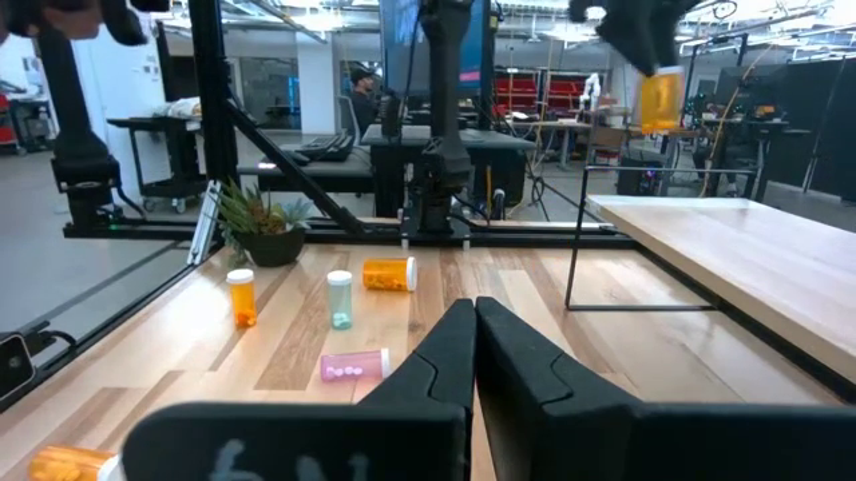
(1) Estimate the gripper-frame move that brings the fingertips to the pink bottle near (361, 365). Report lengths in cm.
Solution: Left: 8.3 cm, then down: 20.9 cm, then forward: 26.2 cm.
